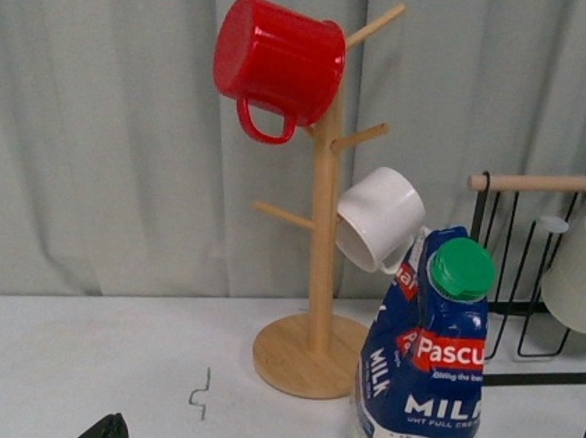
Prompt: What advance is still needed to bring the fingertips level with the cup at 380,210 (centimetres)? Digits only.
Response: 36.3

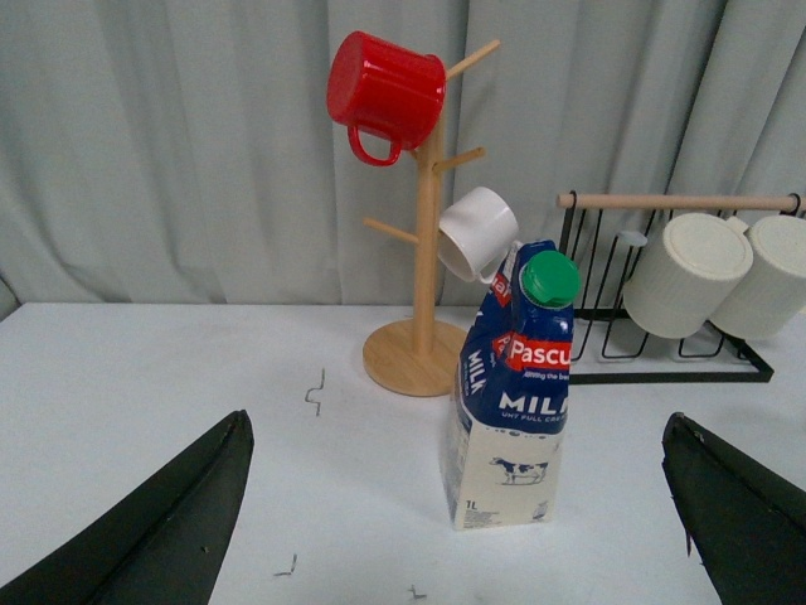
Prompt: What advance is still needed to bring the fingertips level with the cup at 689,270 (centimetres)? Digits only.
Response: 29.9

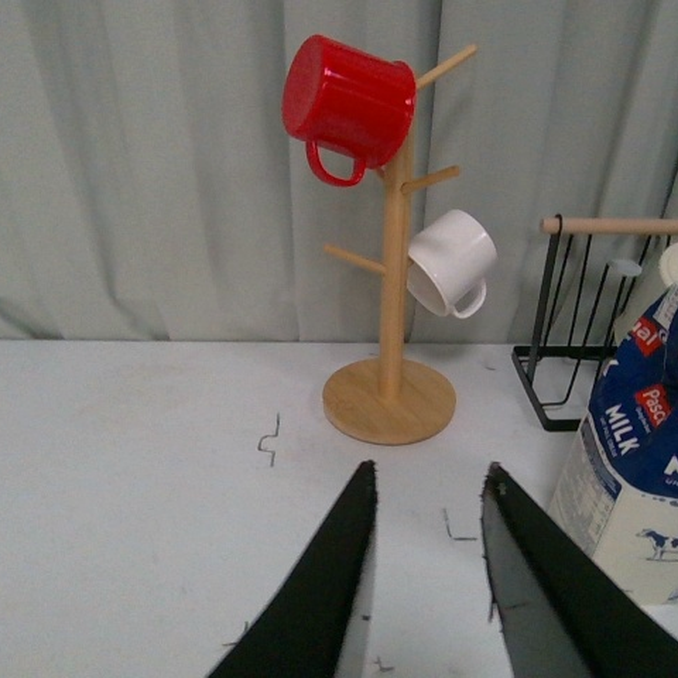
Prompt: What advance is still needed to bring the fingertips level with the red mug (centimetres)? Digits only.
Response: 30.7

